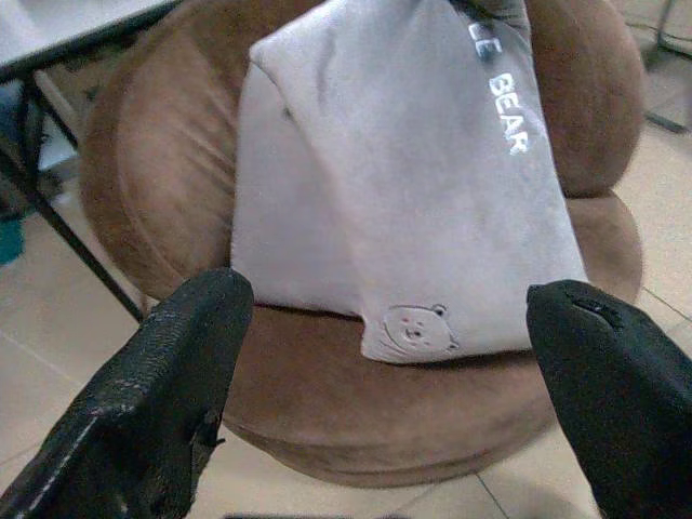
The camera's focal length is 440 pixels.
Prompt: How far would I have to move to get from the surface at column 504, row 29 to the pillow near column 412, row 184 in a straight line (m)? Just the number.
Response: 0.17

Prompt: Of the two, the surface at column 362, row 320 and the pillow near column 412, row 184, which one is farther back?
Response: surface at column 362, row 320

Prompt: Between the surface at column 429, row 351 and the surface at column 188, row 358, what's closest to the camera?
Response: surface at column 188, row 358

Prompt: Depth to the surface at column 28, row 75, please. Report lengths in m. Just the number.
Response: 0.74

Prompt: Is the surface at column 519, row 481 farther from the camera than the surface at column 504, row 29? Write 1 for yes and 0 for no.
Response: 1

